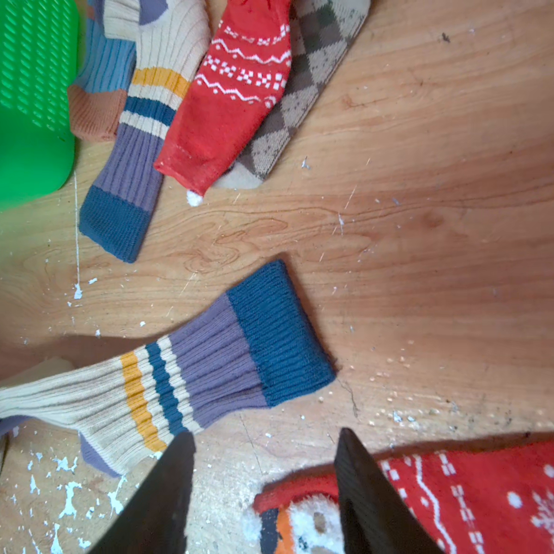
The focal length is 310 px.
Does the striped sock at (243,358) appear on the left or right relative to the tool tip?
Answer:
left
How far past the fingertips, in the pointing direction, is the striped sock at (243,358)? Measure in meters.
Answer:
around 0.089 m
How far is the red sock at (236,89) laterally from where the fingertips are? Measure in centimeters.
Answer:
2.2 cm to the left
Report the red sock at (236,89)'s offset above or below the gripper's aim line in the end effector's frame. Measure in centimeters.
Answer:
9.6 cm up
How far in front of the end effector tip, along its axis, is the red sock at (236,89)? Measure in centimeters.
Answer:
around 17.4 cm
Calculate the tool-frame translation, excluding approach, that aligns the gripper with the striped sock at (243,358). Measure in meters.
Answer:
0.016 m to the left, then 0.045 m down
